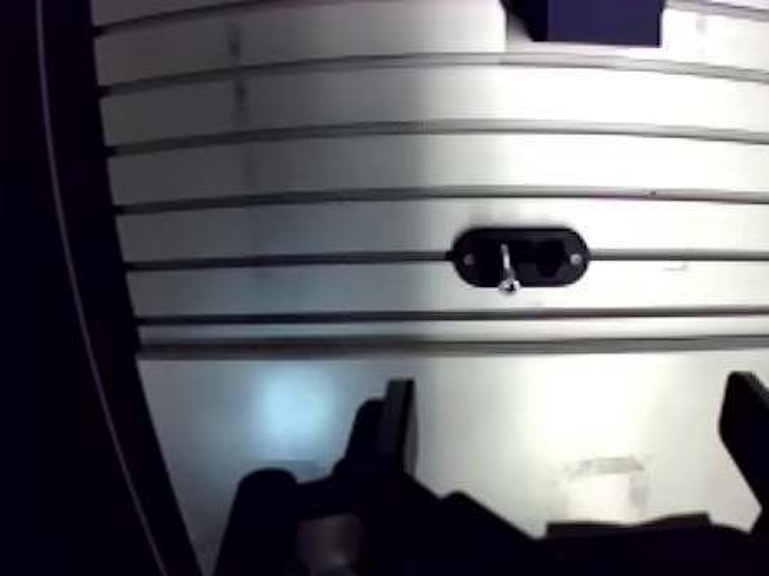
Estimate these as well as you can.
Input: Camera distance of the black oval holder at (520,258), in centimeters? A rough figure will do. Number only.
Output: 48
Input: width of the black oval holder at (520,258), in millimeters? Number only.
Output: 44
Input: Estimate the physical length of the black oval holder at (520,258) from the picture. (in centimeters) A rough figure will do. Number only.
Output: 11
